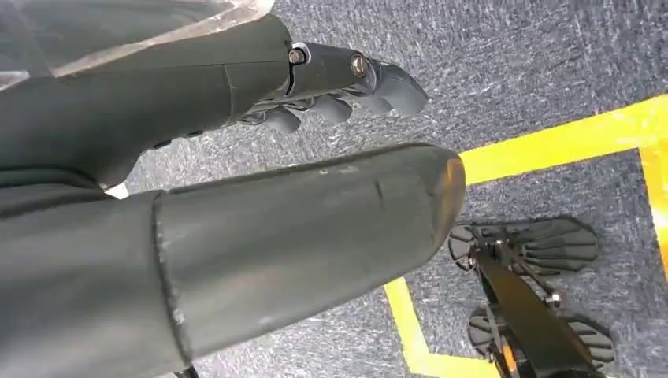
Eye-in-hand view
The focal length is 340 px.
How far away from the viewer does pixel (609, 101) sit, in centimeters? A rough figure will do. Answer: 47 cm
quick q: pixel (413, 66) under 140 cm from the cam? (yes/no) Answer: yes
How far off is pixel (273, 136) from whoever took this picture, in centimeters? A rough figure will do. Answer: 84 cm
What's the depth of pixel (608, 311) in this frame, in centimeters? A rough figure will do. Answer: 54 cm
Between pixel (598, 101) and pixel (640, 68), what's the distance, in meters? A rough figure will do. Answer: 0.06 m
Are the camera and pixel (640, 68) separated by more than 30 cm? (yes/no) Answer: yes
